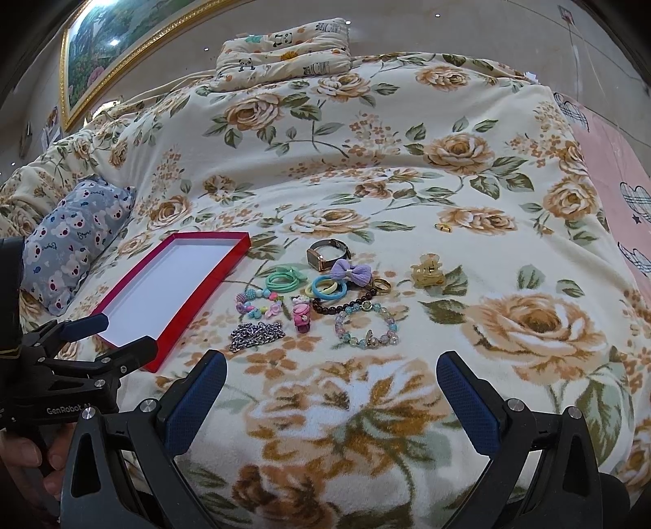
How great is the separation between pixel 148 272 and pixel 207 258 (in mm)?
146

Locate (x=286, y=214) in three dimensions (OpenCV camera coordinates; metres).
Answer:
(-0.092, -0.136, 0.511)

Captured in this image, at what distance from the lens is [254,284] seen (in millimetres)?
348

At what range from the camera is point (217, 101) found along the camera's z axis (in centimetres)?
56.4

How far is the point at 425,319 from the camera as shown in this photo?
0.240 meters

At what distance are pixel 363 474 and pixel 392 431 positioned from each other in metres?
0.039

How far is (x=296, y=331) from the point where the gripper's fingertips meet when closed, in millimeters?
137

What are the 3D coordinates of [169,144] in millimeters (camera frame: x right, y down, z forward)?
(-523, -440, 605)

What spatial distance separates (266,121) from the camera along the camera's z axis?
0.591 meters

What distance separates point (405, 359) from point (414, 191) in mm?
432

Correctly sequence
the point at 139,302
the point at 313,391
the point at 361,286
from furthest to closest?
the point at 139,302 > the point at 361,286 > the point at 313,391

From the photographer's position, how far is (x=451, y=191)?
19.70 inches

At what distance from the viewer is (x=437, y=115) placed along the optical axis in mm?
532

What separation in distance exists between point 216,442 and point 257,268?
0.271 metres

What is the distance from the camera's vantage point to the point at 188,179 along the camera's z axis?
642mm

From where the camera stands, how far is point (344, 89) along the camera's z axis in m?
0.547

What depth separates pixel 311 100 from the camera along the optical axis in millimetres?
566

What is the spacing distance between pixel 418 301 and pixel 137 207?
940 millimetres

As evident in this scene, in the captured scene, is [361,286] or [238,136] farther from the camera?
[238,136]

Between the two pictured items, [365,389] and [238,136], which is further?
[238,136]

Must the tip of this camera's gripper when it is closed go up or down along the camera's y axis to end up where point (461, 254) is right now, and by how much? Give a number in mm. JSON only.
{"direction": "up", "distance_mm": 71}

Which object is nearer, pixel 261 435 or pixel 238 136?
pixel 261 435

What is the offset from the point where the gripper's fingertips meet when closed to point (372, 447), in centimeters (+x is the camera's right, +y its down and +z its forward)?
(2.9, 8.3, 1.8)

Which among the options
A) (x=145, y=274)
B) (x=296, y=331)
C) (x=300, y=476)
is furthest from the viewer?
(x=145, y=274)

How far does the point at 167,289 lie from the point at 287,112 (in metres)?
0.554

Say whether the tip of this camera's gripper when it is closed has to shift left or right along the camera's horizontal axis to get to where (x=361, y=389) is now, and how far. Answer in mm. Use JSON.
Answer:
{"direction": "right", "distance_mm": 24}

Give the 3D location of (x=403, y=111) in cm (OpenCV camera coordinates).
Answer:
(19.9, -45.3, 54.7)
